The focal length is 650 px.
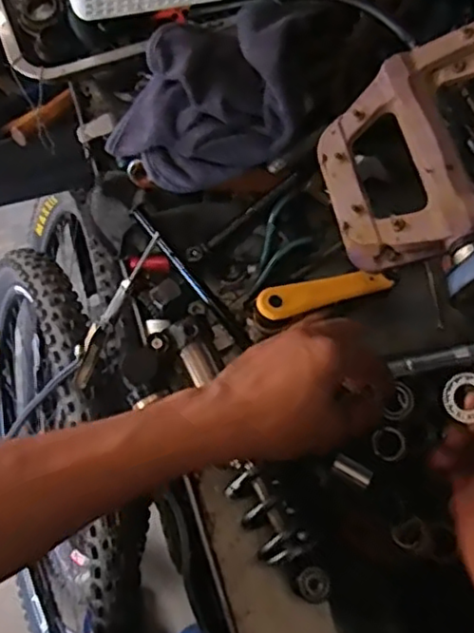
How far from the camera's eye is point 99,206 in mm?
594

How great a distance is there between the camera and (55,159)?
898mm

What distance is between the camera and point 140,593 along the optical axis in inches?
52.01

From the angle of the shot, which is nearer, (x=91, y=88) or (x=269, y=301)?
(x=269, y=301)

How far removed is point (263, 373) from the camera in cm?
43.5

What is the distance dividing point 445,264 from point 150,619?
100.2cm

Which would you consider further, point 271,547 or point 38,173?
point 38,173

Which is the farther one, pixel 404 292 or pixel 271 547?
pixel 404 292

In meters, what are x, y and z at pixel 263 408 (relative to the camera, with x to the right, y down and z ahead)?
(0.016, 0.057, 0.421)

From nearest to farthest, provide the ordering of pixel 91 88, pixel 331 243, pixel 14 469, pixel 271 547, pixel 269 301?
pixel 14 469, pixel 271 547, pixel 269 301, pixel 331 243, pixel 91 88

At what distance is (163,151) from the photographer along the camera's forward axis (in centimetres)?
57.0

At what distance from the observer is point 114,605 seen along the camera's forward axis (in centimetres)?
77.6

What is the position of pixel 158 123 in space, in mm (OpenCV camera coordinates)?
(-69, -170, 554)

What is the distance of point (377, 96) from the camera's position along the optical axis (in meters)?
0.305

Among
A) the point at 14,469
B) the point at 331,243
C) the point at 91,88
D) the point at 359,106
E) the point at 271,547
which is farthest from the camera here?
the point at 91,88

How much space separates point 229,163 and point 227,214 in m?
0.067

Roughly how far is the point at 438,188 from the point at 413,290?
346 millimetres

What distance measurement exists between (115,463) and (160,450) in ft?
0.091

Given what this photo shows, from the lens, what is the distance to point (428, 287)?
61.2 centimetres

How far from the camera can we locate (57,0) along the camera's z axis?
614 mm

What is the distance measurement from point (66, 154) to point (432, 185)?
2.359 ft

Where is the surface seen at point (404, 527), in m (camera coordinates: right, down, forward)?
(0.131, 0.163, 0.538)

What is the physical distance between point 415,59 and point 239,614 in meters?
0.415
